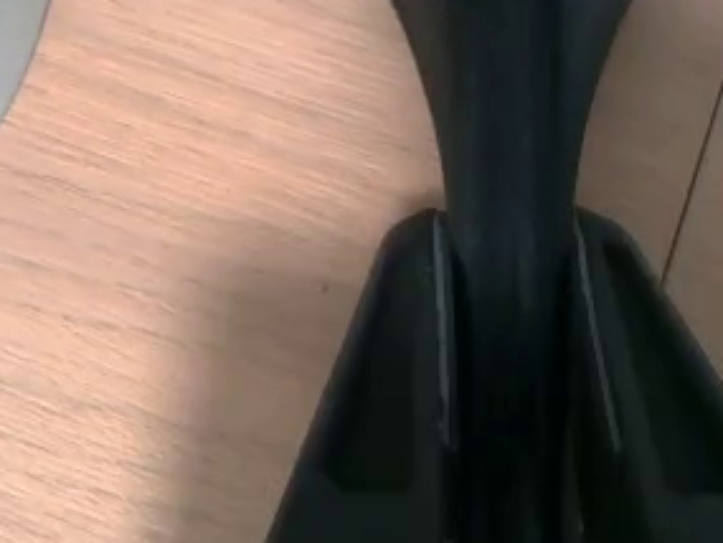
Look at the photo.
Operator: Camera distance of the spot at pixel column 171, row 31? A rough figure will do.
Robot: 0.15 m
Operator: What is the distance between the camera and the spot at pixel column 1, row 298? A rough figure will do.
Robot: 0.14 m
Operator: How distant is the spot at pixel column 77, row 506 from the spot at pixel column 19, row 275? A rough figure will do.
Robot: 0.04 m
